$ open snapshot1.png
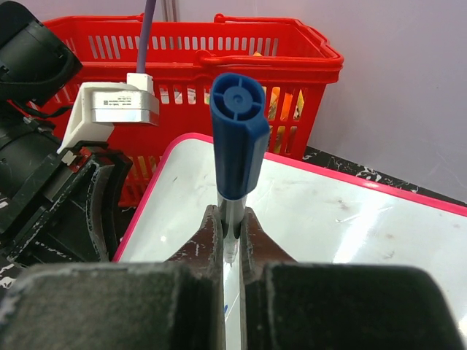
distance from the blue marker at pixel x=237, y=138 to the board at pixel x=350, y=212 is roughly 16.3 cm
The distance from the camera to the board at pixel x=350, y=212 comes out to 20.1 cm.
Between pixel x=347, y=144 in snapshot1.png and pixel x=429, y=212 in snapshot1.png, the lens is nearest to pixel x=429, y=212 in snapshot1.png.
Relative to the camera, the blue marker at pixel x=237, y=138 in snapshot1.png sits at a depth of 6.3 cm.
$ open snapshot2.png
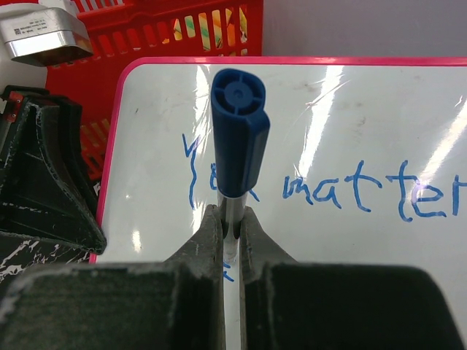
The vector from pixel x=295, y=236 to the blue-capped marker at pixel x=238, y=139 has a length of 14.6 cm.
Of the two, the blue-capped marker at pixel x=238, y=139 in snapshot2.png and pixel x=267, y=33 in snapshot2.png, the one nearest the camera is the blue-capped marker at pixel x=238, y=139 in snapshot2.png.
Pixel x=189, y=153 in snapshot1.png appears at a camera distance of 24.6 cm.
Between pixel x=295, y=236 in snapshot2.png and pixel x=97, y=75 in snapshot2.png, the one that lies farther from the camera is pixel x=97, y=75 in snapshot2.png.
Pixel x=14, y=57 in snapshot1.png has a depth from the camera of 21.1 cm.
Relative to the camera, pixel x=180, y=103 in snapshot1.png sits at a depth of 33.5 cm.
